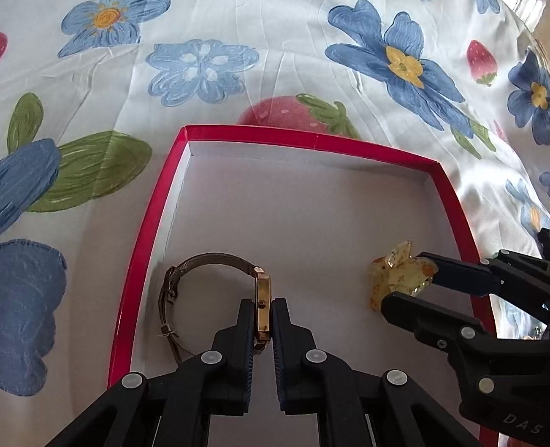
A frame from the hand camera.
Operator: So how far is the red box at (140, 247) from the point at (323, 185)? In meters, please.
Robot: 0.127 meters
Operator: So how far is the point at (81, 323) from the point at (131, 310)? In meters, please.
Robot: 0.044 meters
Operator: So how far is the point at (296, 219) from the watch at (262, 310)? In meters, please.
Robot: 0.072 meters
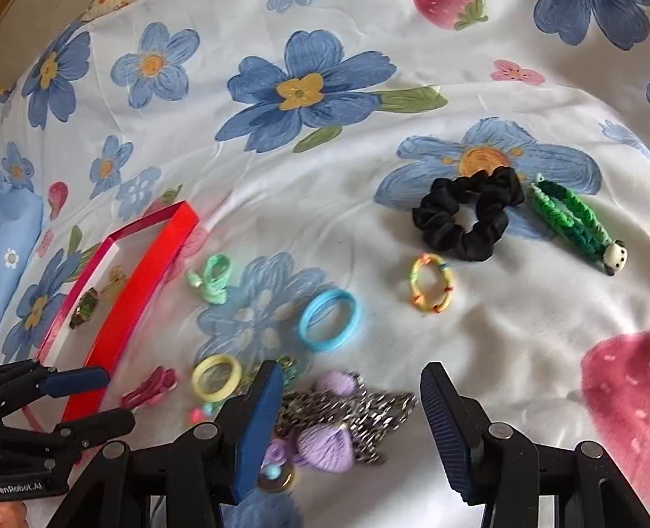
Operator: So how far is the point at (288, 390) from the green braided clip at (577, 227)? In meters, please.
Robot: 0.198 meters
Operator: So how far is the black scrunchie at (465, 217) from the floral sheet at (321, 78)? In meters, please.
Robot: 0.359 meters
Operator: So how far is the point at (339, 370) from the point at (295, 251)? In meters, please.
Robot: 0.103 meters
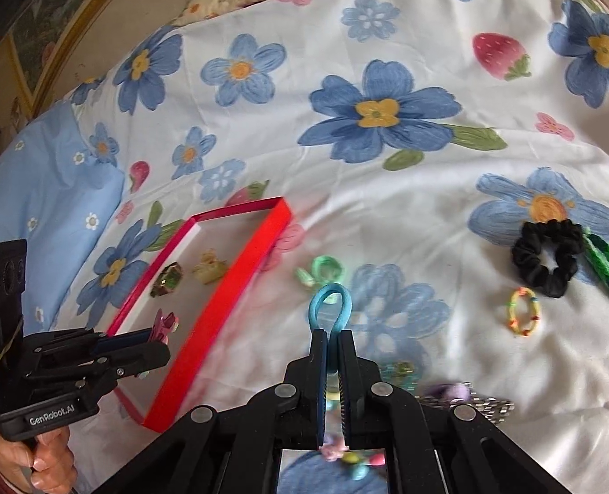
Operator: So how far is the point at (542, 193) from the black scrunchie at (545, 265)? In meters, please.
Robot: 0.112 meters
Operator: So how far is the point at (259, 408) from the point at (513, 359)? In meters, please.
Robot: 0.161 meters
Operator: So how far is the point at (411, 413) from the point at (250, 430)? In meters, please.
Robot: 0.046 meters
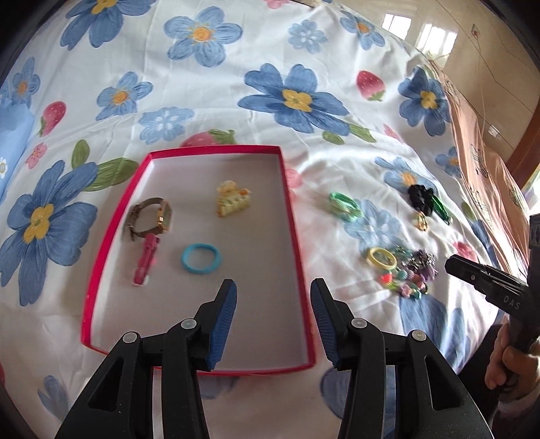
Operator: So how far is the red tray at (294, 216) from the flowered bedspread at (304, 61)? In meters, please.
Robot: 0.481 meters
Operator: So how far is the pink hair clip at (147, 258) from the point at (367, 85)? In meters, please.
Robot: 0.701 meters
Operator: So how far is the watch at (152, 216) from the point at (321, 123)? In meters, please.
Robot: 0.393 meters
